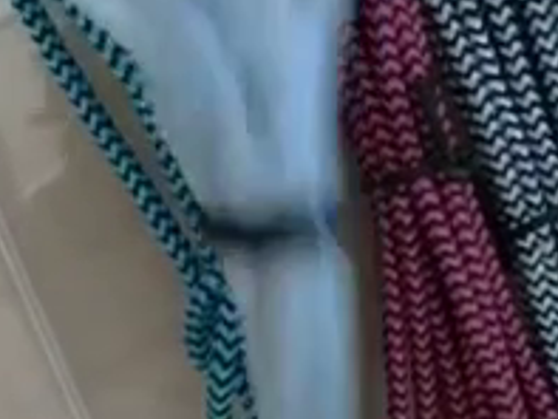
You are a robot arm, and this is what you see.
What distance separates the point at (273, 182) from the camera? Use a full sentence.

The point at (273, 182) appears at a camera distance of 12 cm.

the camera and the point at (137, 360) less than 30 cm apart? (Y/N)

Y

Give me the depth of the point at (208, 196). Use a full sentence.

In this image, the depth of the point at (208, 196) is roughly 12 cm.

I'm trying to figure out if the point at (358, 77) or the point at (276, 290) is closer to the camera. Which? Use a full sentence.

Of the point at (276, 290) and the point at (358, 77), the one nearer the lens is the point at (276, 290).

